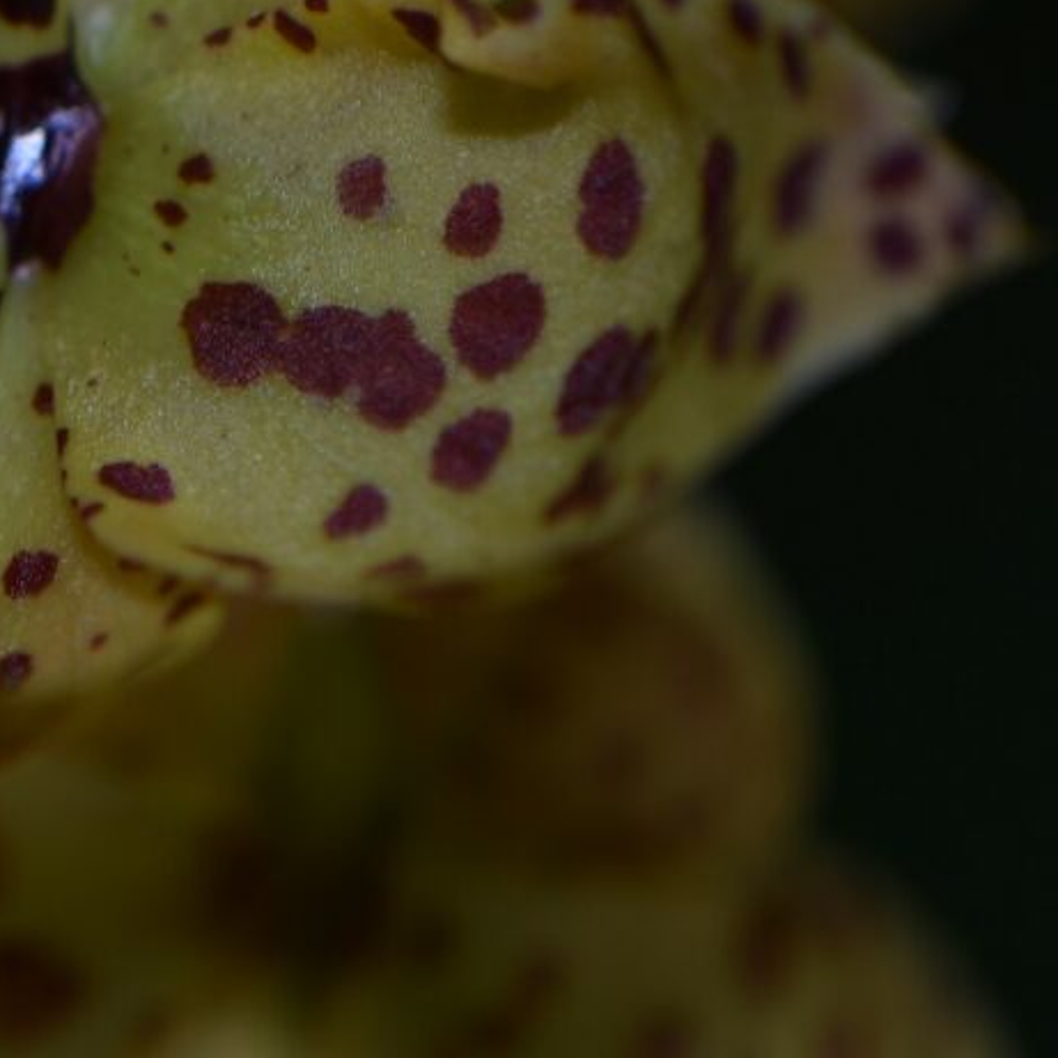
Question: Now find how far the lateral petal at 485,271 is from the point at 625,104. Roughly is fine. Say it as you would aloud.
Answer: Six millimetres

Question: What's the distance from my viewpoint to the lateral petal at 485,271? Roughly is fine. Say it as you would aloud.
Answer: One hundred thirty-one millimetres

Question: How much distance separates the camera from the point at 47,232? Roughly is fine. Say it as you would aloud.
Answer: One hundred thirty-seven millimetres

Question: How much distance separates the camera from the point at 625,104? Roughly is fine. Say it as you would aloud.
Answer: One hundred twenty-eight millimetres

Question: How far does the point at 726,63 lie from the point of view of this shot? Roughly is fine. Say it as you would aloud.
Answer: One hundred twenty-six millimetres

